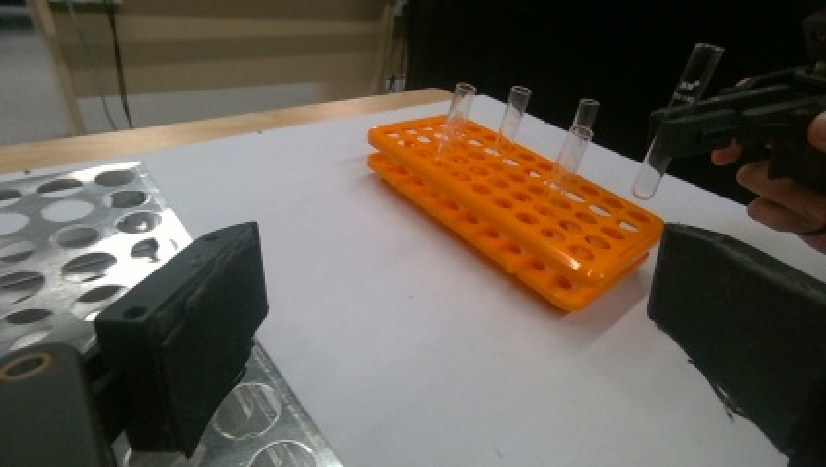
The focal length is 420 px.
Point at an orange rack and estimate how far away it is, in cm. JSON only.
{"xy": [569, 238], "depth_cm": 28.9}
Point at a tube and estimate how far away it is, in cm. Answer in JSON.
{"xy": [704, 71], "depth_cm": 25.1}
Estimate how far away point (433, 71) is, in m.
1.529
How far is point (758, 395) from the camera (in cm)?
6.9
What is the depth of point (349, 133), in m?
0.496
